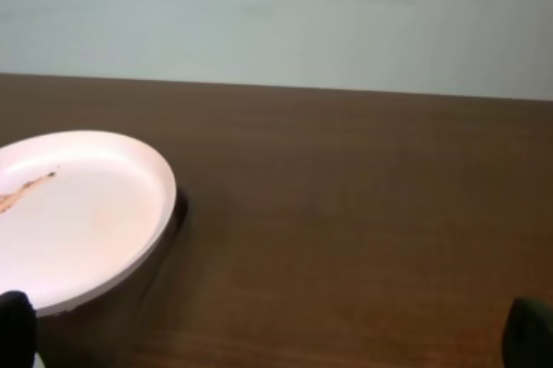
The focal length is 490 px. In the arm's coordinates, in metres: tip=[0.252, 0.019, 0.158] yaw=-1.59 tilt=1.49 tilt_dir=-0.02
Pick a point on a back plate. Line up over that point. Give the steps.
Back plate: at (47, 225)
Spot straight below the gripper: below the picture
Gap right in the picture: about -0.167 m
Gap up in the picture: about 0.225 m
Picture right, in the arm's axes = (cos(yaw), sin(yaw)) = (cos(-1.59), sin(-1.59)) = (-0.019, -1.000)
Picture up, in the arm's axes = (-sin(yaw), cos(yaw)) = (1.000, -0.019)
Move = gap right * picture right + gap up * picture up = -0.167 * (-0.019, -1.000) + 0.225 * (1.000, -0.019) = (0.228, 0.163) m
Goal = tip + move = (0.252, 0.019) + (0.228, 0.163) = (0.480, 0.182) m
Distance to move = sqrt(0.228^2 + 0.163^2) = 0.280 m
Lined up already (within 0.02 m)? 0.280 >= 0.02, so no
